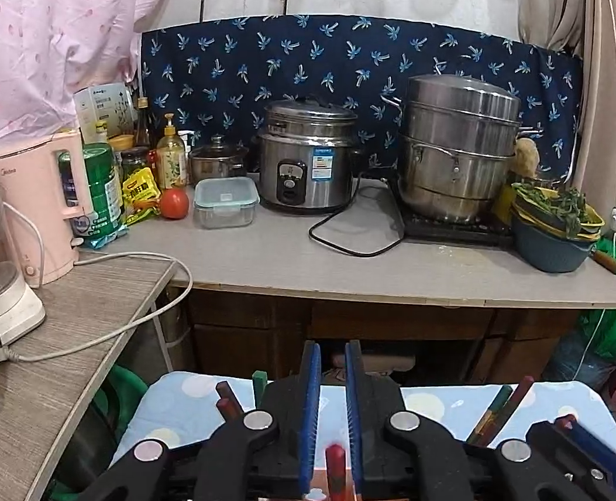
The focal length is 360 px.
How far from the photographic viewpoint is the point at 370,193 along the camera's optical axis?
41.86 inches

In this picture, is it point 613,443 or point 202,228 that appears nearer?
point 613,443

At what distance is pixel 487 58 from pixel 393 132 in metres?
0.40

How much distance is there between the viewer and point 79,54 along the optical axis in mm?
715

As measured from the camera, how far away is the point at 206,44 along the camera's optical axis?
0.96 meters

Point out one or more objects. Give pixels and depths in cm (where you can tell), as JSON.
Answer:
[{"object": "red chopstick", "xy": [335, 486]}, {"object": "grey counter", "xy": [391, 263], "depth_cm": 70.0}, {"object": "pink kettle", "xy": [40, 205], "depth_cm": 48.3}, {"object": "rice cooker", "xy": [307, 155], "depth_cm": 80.9}]

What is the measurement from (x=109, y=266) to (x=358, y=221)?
22.74 inches

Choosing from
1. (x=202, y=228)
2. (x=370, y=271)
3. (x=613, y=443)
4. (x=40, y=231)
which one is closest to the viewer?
(x=613, y=443)

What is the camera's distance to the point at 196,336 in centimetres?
82.9

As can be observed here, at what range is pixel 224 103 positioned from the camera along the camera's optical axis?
106.4 centimetres

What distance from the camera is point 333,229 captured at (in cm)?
82.3

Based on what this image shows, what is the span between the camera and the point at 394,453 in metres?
0.07

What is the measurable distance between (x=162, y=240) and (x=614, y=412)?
1.30m

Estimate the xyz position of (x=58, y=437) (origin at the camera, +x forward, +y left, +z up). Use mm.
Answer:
(281, 274, -198)

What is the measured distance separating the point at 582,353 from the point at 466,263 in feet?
1.80

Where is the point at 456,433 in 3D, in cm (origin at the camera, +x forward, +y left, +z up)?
(38.1, -18.2, -22.9)

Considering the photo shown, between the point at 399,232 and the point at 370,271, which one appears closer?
the point at 370,271

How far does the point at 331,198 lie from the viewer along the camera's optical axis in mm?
884
